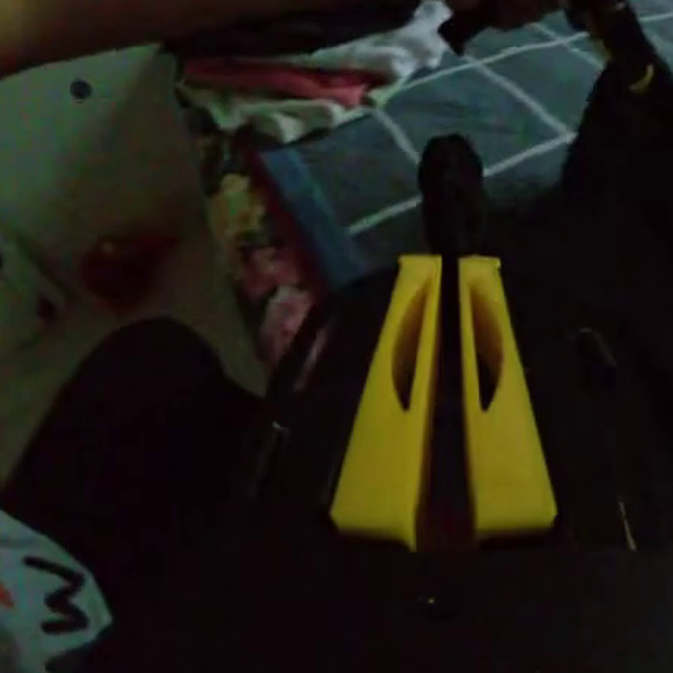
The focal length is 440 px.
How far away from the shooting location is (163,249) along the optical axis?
131.2 centimetres

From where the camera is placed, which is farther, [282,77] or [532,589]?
[282,77]

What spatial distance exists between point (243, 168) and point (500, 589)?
531 mm

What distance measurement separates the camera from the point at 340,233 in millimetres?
416

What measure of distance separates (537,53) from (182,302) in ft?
3.515

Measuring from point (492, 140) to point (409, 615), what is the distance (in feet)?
1.601

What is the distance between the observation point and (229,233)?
495 millimetres

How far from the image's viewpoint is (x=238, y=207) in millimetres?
495

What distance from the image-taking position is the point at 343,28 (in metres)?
0.444

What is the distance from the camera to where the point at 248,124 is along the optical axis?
517mm

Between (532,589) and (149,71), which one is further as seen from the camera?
(149,71)

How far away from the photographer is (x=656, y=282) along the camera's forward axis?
30.9cm

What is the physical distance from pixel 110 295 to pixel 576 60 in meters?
1.321

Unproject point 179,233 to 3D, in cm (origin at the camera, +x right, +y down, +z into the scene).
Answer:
(-50.5, -29.9, 135.4)

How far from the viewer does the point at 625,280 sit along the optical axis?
1.047 feet

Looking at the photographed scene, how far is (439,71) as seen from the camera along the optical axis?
0.517 meters

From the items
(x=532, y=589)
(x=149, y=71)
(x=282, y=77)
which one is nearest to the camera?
(x=532, y=589)

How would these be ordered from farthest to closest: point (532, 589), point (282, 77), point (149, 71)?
point (149, 71) → point (282, 77) → point (532, 589)

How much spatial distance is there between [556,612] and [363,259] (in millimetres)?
366

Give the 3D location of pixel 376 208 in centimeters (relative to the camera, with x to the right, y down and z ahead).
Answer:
(3.6, -12.4, 42.0)

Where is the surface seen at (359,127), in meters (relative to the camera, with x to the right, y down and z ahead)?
(0.018, -0.244, 0.485)

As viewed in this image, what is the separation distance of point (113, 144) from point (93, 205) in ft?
0.670
